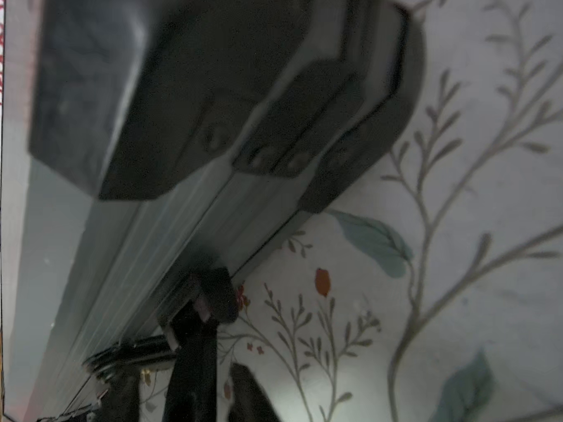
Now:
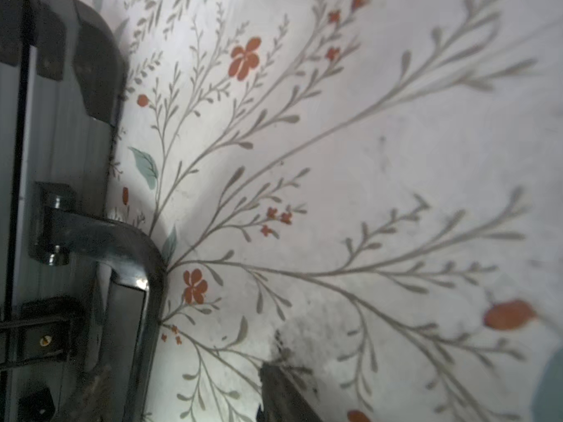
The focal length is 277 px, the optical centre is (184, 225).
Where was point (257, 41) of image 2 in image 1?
out of view
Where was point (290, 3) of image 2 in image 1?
out of view
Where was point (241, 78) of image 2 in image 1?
out of view
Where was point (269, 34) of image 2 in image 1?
out of view
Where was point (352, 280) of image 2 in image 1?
out of view
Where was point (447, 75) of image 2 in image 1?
out of view
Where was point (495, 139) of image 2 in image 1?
out of view
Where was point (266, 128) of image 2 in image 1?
out of view
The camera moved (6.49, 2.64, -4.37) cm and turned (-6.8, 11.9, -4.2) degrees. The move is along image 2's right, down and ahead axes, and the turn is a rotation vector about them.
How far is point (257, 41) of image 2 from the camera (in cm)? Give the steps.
Match in image 1: out of view, so can't triangulate
Estimated depth ≈ 10.3 cm
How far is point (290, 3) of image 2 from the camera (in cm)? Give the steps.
Match in image 1: out of view, so can't triangulate
Estimated depth ≈ 9.5 cm
